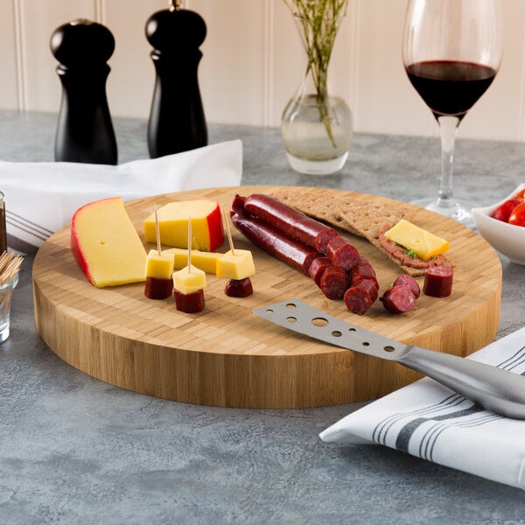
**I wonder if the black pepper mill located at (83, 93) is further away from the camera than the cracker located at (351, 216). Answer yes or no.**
yes

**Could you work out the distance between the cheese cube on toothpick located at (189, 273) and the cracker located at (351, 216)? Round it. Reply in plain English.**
I'd say 21 cm.

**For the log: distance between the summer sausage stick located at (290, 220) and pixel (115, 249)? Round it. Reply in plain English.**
I'd say 13 cm.

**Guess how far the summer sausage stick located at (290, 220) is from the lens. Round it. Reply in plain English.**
Roughly 112 cm.

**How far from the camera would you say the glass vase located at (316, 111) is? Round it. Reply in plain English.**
I'd estimate 139 cm.

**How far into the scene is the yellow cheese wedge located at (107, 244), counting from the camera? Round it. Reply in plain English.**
Estimated at 109 cm.

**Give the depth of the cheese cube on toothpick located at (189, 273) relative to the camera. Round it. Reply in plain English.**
I'd say 102 cm.

